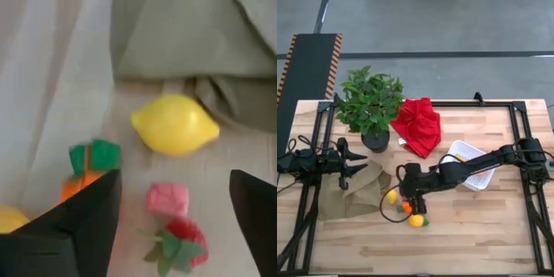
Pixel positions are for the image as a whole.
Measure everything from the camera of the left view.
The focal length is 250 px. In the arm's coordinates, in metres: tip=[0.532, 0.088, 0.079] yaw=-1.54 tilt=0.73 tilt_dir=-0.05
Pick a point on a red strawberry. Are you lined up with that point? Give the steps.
Red strawberry: pixel (179, 235)
Spot straight below the gripper: (168, 199)
Offset right in the image ≈ 0.006 m
Offset up in the image ≈ -0.022 m
Image right, in the arm's axes = (cos(yaw), sin(yaw)) = (cos(-1.54), sin(-1.54)) = (0.031, -1.000)
Image up, in the arm's axes = (-sin(yaw), cos(yaw)) = (1.000, 0.031)
Move = offset right × image right + offset up × image up = 0.006 × (0.031, -1.000) + (-0.022) × (1.000, 0.031) = (-0.022, -0.007) m
Goal = tip + move = (0.532, 0.088) + (-0.022, -0.007) = (0.510, 0.081) m
Distance to move = √((-0.022)² + (-0.007)²) = 0.023 m
Lined up (within 0.02 m)? 0.023 ≥ 0.02, so no
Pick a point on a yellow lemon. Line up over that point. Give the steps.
Yellow lemon: pixel (174, 125)
Spot straight below the gripper: (168, 199)
Offset right in the image ≈ 0.002 m
Offset up in the image ≈ 0.045 m
Image right, in the arm's axes = (cos(yaw), sin(yaw)) = (cos(-1.54), sin(-1.54)) = (0.031, -1.000)
Image up, in the arm's axes = (-sin(yaw), cos(yaw)) = (1.000, 0.031)
Move = offset right × image right + offset up × image up = 0.002 × (0.031, -1.000) + 0.045 × (1.000, 0.031) = (0.045, -0.001) m
Goal = tip + move = (0.532, 0.088) + (0.045, -0.001) = (0.577, 0.087) m
Distance to move = √(0.045² + (-0.001)²) = 0.045 m
Already lined up (within 0.02 m)? 0.045 ≥ 0.02, so no
